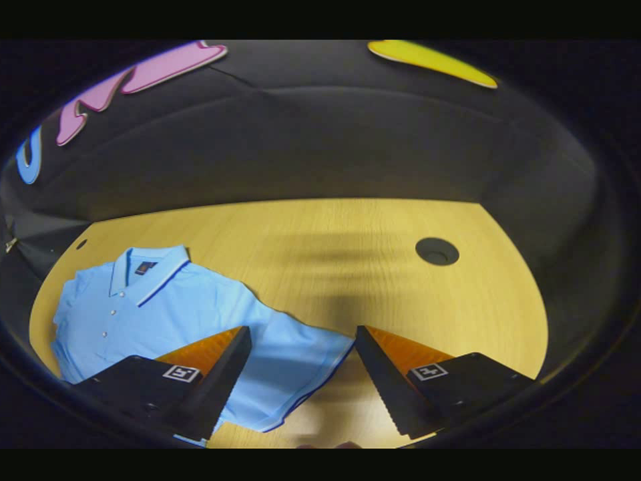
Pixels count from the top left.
The estimated depth of the spot at x=247, y=177 from the camera is 338 millimeters.
Seen from the camera, the spot at x=342, y=318 lies at a depth of 202 millimeters.
The spot at x=143, y=188 has a depth from the camera of 334 millimeters.
Measured point to point, the spot at x=247, y=177 and the spot at x=342, y=318 are 293 millimeters apart.
The spot at x=404, y=214 appears at a camera distance of 344 millimeters.
The segment joining the spot at x=404, y=214 and the spot at x=257, y=382 has a length of 343 millimeters.
The range from the camera to the spot at x=307, y=203 is 381 millimeters.
Relative to the camera, the spot at x=257, y=382 sits at a depth of 143 millimeters.
